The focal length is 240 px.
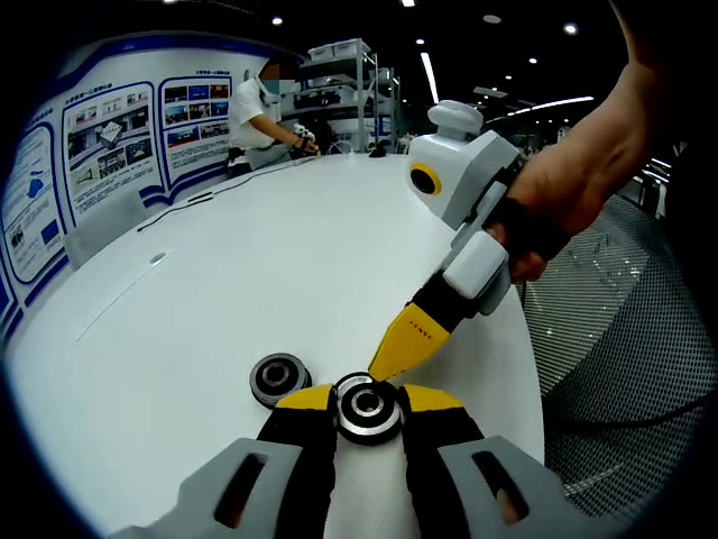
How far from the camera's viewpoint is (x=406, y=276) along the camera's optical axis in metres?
0.270

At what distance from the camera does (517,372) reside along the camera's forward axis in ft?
0.504

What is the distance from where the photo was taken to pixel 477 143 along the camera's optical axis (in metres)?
0.124

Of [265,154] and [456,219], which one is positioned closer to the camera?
[456,219]

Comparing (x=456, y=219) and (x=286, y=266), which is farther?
(x=286, y=266)

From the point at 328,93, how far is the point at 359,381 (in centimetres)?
267.2

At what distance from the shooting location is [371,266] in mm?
290

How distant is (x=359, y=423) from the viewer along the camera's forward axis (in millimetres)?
118

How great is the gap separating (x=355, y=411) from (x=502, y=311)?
0.176 meters

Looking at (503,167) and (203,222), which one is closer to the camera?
(503,167)

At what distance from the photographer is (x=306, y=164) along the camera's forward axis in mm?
1172

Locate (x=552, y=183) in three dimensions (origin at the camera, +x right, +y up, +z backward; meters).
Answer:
(0.120, 0.059, -0.109)

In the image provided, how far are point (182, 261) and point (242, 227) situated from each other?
143mm

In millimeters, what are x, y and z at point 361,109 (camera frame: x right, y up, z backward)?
(-36, 1578, -1859)

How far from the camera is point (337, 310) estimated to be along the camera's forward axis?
0.743 feet

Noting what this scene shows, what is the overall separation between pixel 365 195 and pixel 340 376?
0.472 metres

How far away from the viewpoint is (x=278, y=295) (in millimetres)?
247
